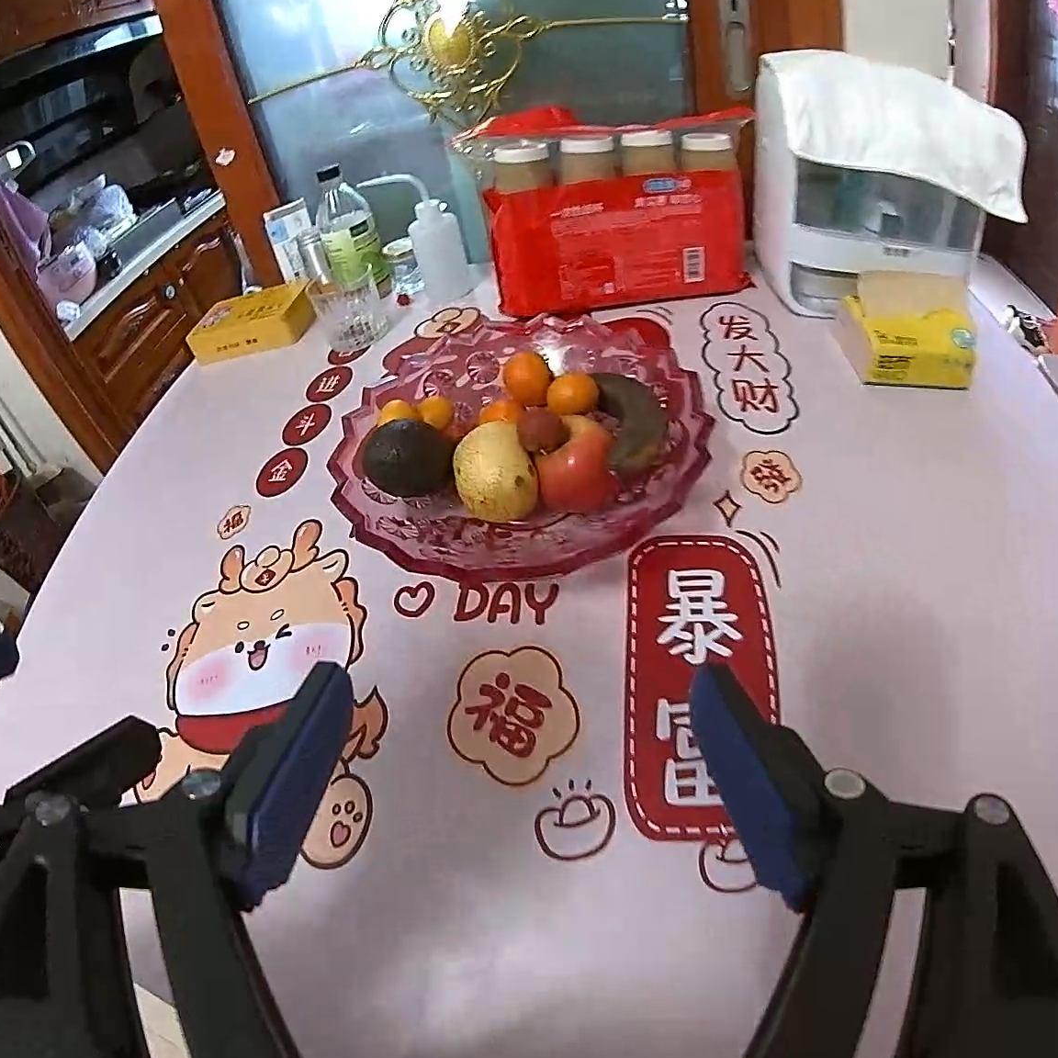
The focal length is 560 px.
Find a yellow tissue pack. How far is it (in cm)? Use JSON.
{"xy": [910, 330], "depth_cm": 42.6}
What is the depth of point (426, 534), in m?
0.386
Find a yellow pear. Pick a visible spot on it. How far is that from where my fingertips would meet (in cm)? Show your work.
Where the fingertips would meet: at (525, 674), depth: about 12.9 cm
Yellow pear: at (492, 472), depth: about 37.2 cm
Ahead = object depth - fingertip depth = 37.2 - 12.9 = 24.3 cm
Right of the fingertips: about -2.0 cm
Down from the fingertips: about -6.8 cm
Straight-line distance = sqrt(ahead^2 + right^2 + down^2) = sqrt(24.3^2 + (-2.0)^2 + (-6.8)^2) = 25.3 cm
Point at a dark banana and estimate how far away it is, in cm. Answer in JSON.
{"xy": [639, 426], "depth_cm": 37.3}
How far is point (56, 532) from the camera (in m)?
1.166
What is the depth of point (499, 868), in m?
0.269
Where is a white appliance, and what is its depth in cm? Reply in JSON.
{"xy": [869, 192], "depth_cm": 41.3}
